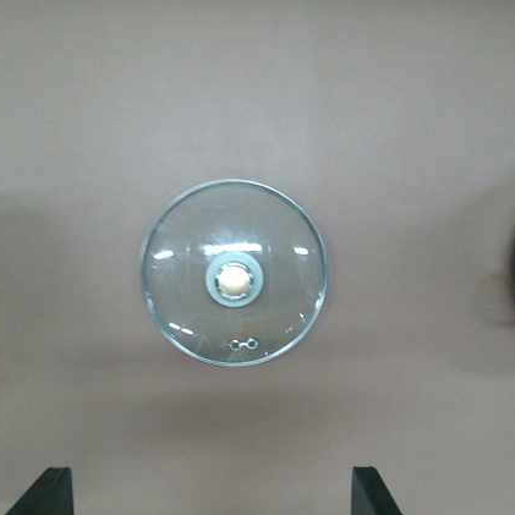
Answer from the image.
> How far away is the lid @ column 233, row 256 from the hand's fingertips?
Roughly 43.3 centimetres
